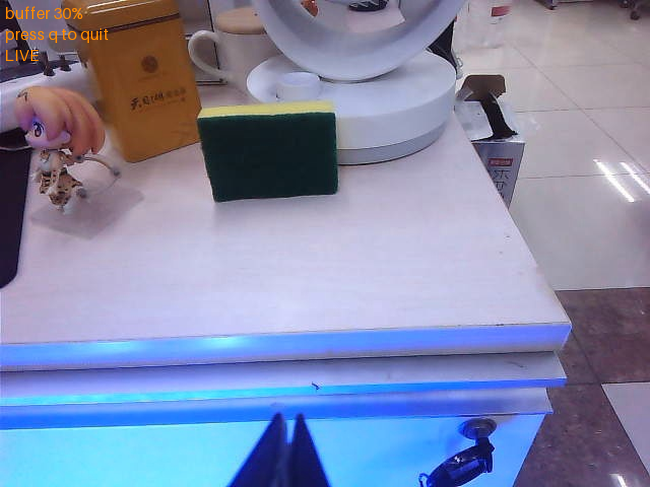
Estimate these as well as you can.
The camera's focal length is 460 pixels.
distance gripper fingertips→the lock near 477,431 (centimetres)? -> Looks like 23.9 cm.
